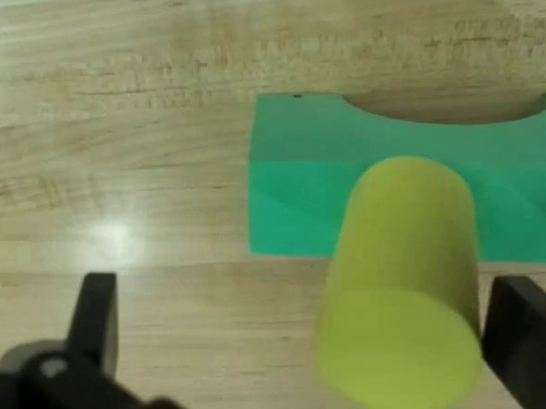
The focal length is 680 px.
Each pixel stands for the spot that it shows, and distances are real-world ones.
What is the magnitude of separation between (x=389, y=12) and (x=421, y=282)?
149 mm

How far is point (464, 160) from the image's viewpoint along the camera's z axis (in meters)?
0.224

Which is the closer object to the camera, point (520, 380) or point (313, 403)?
point (520, 380)

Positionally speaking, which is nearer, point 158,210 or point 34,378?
point 34,378

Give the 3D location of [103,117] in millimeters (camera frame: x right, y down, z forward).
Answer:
(-76, -39, 297)

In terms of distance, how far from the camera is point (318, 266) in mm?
327

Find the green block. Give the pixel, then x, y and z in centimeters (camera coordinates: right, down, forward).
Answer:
(293,206), at (0.6, 0.1, 22.9)

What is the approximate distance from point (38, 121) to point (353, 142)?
148 millimetres

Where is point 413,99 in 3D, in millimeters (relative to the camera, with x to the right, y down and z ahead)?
(57, -43, 290)

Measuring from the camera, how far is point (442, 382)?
0.522 ft

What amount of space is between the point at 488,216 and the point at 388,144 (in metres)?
0.039

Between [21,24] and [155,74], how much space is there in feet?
0.200

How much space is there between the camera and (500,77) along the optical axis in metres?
0.286

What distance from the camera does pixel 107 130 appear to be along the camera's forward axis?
0.982ft

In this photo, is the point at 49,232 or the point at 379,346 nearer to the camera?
the point at 379,346

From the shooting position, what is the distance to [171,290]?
0.336 metres

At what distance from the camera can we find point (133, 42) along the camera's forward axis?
0.282 m

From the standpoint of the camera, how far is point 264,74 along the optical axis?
0.287 meters

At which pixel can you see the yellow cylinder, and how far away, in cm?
(404,344), 15.8 cm
